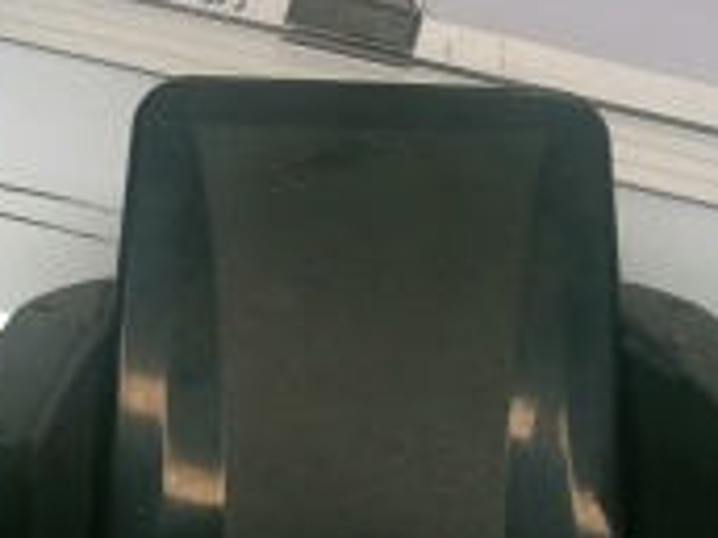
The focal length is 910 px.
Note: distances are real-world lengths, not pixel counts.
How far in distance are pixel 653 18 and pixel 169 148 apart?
9.1cm

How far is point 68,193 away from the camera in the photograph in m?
0.121

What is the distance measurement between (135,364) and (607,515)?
4.4 cm

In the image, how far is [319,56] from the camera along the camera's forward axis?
129 millimetres

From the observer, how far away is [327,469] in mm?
77

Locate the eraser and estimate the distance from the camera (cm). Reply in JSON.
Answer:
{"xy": [365, 439], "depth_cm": 7.8}

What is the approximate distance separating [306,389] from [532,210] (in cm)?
2.8

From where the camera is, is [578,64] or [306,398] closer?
[306,398]

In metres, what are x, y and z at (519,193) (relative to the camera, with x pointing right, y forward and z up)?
(0.015, 0.089, 0.007)

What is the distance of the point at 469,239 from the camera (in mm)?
87

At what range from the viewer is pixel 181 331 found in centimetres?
8.2

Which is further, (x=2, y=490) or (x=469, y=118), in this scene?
(x=469, y=118)

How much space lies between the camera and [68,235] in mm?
119

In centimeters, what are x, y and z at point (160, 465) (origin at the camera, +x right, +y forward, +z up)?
(-1.7, 7.7, -1.7)

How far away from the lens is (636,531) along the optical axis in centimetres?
8.0

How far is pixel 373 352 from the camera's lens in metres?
0.082

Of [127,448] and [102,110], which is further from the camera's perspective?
[102,110]

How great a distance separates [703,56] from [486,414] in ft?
0.299
